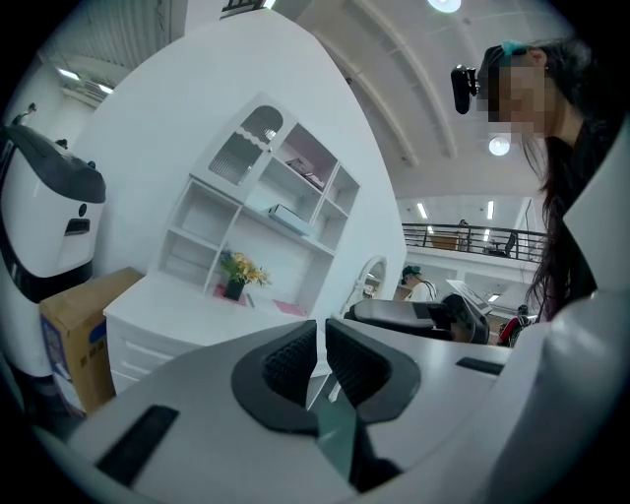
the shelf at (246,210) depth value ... 2.6 feet.
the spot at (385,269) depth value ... 6.4 feet.
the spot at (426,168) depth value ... 13.5 feet.
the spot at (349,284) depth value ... 5.3 feet.
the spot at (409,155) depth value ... 13.6 feet.
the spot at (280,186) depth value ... 3.4 feet.
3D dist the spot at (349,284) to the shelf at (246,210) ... 4.3 feet.
